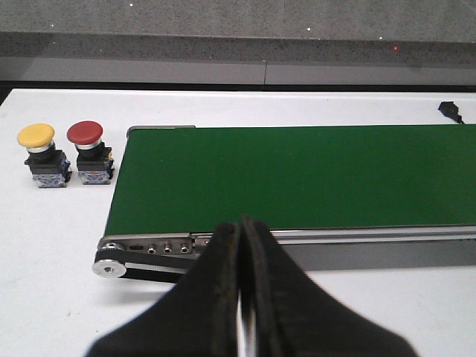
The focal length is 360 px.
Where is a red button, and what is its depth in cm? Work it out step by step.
Pixel: (85, 133)
Endpoints: (67, 132), (102, 132)
Size in the image = 102 − 67 = 35 px
Physical size ≈ 3.8 cm
Distance from the camera = focal length × physical size / size in the image = 360 × 3.8 / 35 = 39.1 cm
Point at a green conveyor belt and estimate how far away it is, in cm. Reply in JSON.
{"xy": [187, 180], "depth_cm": 37.3}
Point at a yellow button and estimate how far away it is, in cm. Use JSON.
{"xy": [37, 135], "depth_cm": 40.7}
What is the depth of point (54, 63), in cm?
57.9
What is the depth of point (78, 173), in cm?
44.4
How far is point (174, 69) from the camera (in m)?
0.592
